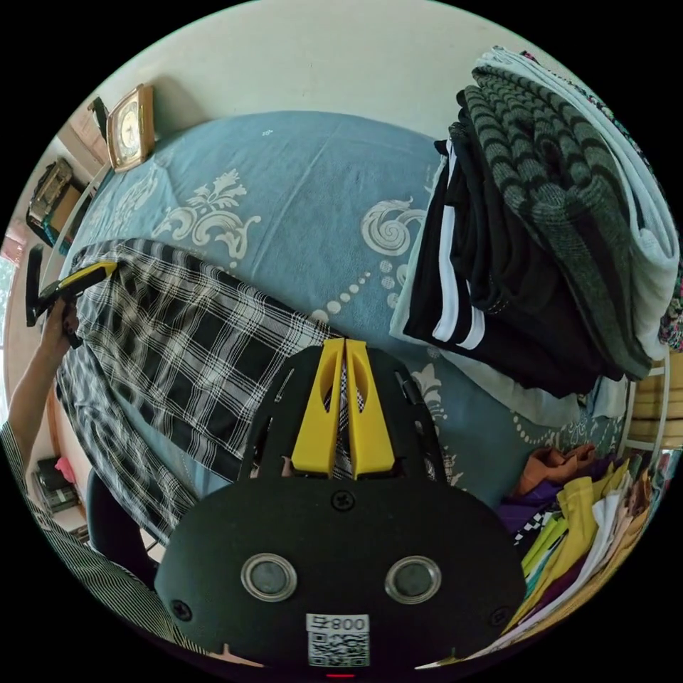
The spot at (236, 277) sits 21.0 centimeters from the camera.
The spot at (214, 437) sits 18.3 centimeters from the camera.
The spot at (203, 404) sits 18.8 centimeters from the camera.
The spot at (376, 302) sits 20.6 centimeters from the camera.
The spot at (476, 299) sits 11.7 centimeters from the camera.
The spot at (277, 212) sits 21.8 centimeters from the camera.
